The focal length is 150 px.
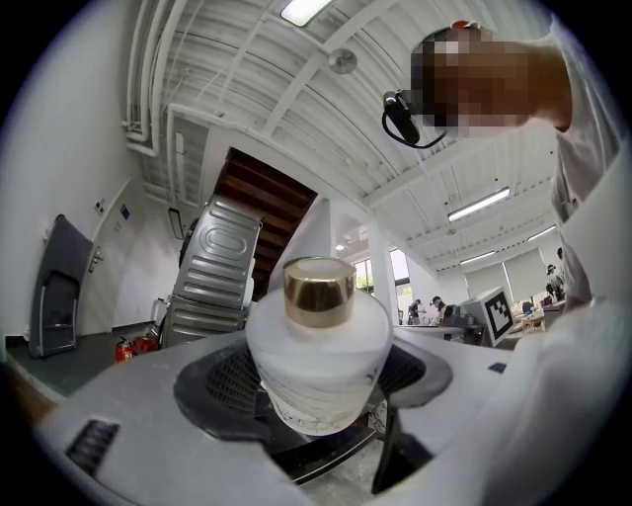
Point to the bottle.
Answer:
(319,364)

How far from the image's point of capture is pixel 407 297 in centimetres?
609.8

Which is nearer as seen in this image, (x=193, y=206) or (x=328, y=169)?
(x=328, y=169)

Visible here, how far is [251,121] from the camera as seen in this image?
1.201 metres

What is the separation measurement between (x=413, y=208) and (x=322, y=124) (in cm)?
205.1

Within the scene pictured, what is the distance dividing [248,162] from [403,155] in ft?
6.258

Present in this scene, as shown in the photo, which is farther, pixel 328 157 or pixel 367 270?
pixel 367 270

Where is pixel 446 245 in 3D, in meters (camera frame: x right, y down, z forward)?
(3.663, -0.216, 3.399)

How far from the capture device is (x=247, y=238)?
3.745 ft

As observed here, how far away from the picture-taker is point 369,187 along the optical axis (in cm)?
205.3

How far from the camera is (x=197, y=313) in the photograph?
2.474ft

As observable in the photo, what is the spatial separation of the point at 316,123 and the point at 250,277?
65.02 inches

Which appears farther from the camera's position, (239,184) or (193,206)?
(193,206)

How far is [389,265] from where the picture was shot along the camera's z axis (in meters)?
2.020

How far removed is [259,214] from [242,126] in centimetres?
90.4

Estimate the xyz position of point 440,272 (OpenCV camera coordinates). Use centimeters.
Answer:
(524.9, 80.4, 518.8)

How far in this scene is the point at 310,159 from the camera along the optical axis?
62.92 inches

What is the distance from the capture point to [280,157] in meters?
1.423
